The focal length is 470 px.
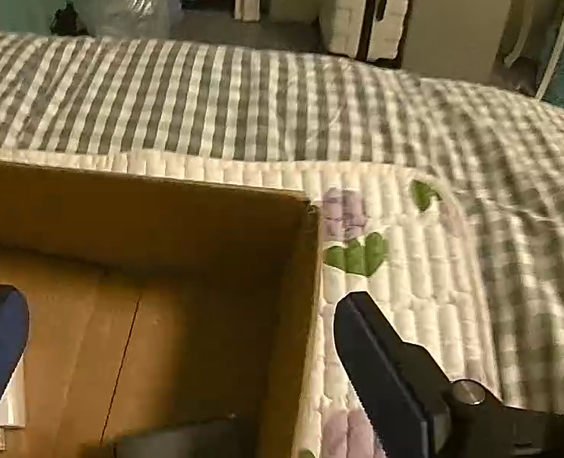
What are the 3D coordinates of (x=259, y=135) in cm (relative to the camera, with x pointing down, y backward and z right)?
(-7.4, -36.8, -1.7)

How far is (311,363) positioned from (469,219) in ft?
0.660

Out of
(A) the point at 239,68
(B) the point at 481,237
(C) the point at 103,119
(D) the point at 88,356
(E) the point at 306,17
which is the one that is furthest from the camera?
(E) the point at 306,17

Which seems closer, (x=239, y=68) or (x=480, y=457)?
(x=480, y=457)

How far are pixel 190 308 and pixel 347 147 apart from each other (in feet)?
0.580

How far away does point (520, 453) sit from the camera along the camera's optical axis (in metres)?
0.071

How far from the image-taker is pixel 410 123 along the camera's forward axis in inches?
15.38

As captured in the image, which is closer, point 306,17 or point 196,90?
point 196,90

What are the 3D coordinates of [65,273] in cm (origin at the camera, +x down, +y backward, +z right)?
(3.2, -28.5, -14.0)

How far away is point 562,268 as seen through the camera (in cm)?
27.1

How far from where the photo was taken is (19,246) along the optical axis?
0.276 metres

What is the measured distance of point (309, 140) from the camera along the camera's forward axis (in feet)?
1.219

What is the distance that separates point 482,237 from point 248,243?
17.5cm

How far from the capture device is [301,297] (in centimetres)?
21.4

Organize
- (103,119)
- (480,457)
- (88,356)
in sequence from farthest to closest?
(103,119), (88,356), (480,457)

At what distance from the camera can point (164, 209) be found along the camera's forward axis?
22.2cm

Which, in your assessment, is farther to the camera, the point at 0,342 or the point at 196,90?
the point at 196,90

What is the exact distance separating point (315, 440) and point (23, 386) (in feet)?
0.577

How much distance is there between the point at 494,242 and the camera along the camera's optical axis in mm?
306

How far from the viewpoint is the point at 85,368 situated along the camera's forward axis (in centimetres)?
26.0

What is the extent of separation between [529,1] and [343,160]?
183.4cm

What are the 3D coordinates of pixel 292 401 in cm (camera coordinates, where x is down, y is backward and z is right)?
(7.0, -18.4, 0.6)

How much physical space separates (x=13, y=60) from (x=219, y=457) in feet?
1.355
